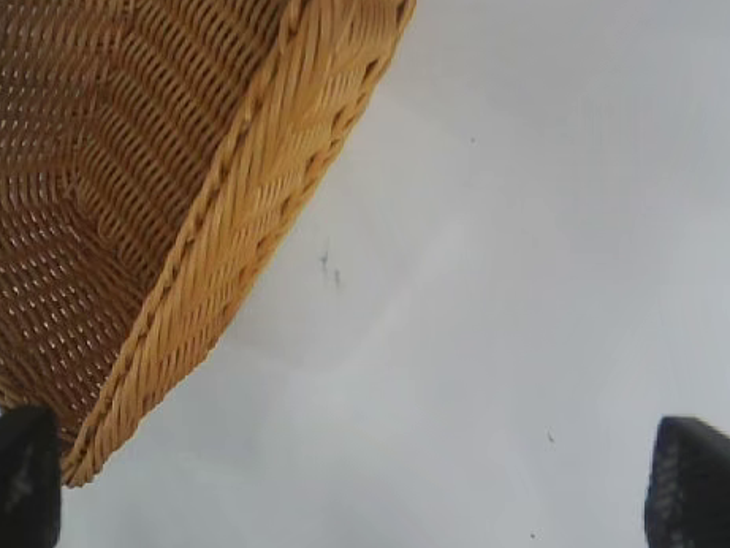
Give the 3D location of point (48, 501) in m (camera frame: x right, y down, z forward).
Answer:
(-0.045, 0.032, 0.116)

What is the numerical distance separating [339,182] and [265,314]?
75 mm

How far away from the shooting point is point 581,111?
261 mm

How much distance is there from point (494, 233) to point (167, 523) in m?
0.270

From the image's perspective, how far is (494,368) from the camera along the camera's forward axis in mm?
298

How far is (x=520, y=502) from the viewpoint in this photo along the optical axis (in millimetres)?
302

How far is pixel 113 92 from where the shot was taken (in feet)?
1.239

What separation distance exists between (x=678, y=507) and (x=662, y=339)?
155 mm

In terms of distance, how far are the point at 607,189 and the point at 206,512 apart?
0.272 metres

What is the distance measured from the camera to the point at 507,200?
0.280 meters

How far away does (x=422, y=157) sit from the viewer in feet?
0.974

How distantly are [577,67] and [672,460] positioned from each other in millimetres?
173

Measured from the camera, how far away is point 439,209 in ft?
0.974

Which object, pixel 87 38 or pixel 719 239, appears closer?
pixel 719 239

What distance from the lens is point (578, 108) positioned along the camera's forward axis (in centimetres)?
26.2

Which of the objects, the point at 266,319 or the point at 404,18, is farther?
the point at 266,319

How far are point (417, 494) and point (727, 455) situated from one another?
23.6 cm

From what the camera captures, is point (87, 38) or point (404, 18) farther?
point (87, 38)

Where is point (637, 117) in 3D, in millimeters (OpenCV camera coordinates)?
(84, -48, 252)

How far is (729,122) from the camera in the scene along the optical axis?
0.778 ft

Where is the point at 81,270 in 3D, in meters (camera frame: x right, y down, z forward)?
(-0.136, -0.002, 0.389)
